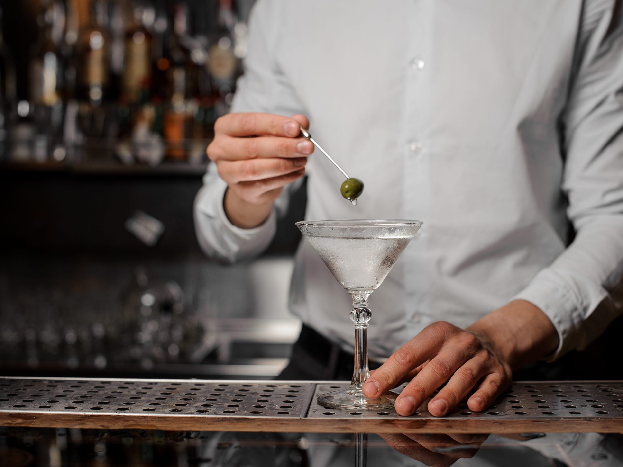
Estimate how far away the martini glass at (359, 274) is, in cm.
91.5
